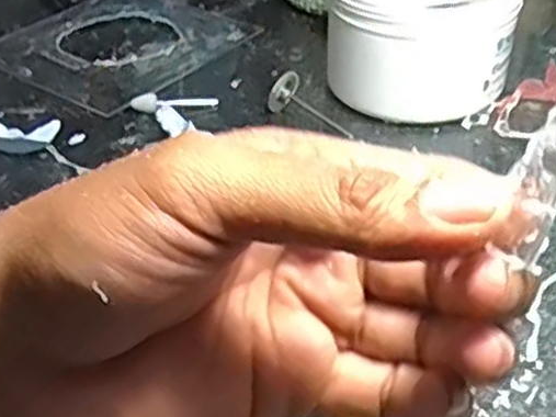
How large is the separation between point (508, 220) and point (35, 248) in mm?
101

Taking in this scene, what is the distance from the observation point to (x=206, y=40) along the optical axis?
1.576 feet

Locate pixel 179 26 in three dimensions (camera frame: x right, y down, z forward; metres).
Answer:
(-0.061, -0.112, 0.497)

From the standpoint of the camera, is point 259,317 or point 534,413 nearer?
point 259,317

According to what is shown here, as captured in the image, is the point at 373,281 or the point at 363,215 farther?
the point at 373,281

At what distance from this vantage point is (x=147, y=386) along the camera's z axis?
195 mm

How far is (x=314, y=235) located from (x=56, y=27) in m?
0.38

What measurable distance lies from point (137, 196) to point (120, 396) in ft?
0.18

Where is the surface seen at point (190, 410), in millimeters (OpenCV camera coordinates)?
(-23, 52, 203)

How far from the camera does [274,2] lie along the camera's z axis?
0.53 meters

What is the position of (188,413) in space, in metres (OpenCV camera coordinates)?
(-0.023, 0.052, 0.202)

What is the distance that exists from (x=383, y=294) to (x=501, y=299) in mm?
52

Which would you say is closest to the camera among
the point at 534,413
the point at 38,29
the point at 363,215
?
the point at 363,215

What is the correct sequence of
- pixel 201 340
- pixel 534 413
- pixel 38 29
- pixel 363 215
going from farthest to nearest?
pixel 38 29 > pixel 534 413 > pixel 201 340 > pixel 363 215

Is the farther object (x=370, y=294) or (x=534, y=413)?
(x=534, y=413)

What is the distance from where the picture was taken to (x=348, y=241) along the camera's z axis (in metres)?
0.17

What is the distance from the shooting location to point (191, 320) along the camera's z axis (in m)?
0.20

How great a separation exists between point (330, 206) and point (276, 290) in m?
0.05

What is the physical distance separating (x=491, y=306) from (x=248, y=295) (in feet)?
0.23

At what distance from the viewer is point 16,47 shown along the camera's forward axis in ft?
1.58

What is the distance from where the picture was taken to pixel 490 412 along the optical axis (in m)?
0.26

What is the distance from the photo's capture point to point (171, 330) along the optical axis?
19.9 centimetres

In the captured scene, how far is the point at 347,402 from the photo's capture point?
21.4cm
